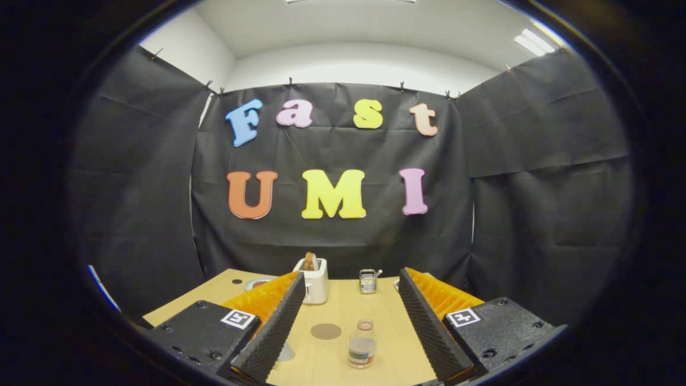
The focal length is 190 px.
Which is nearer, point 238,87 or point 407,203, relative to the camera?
point 407,203

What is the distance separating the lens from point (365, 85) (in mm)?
1172

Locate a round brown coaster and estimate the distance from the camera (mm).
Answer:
(326, 330), 455 mm

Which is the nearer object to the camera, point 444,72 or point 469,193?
point 469,193

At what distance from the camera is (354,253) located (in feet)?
3.310

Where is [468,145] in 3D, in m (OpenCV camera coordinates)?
(0.845, -0.373, 1.073)

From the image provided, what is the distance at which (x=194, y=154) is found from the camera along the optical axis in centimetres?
102.3

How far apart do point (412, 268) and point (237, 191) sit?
1.175 m

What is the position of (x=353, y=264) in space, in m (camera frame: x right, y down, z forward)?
(0.057, 0.455, 1.001)

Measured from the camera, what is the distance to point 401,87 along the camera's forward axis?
1.175 m

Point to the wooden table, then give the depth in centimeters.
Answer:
[381, 314], 54.7 centimeters

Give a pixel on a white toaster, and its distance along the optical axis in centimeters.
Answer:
[313,281], 64.1 centimeters

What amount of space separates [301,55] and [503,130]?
1.654 metres

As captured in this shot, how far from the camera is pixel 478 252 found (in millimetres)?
956

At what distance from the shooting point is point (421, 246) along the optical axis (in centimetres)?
102.4

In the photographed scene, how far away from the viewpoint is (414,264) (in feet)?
3.310

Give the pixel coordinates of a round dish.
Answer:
(257, 282)

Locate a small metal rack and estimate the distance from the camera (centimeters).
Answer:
(368,281), 74.3 centimeters

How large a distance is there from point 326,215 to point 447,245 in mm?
764

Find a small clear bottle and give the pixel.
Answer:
(362, 344)

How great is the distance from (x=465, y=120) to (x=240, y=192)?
158.6 cm

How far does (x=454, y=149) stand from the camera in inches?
43.45

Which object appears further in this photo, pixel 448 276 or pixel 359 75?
pixel 359 75
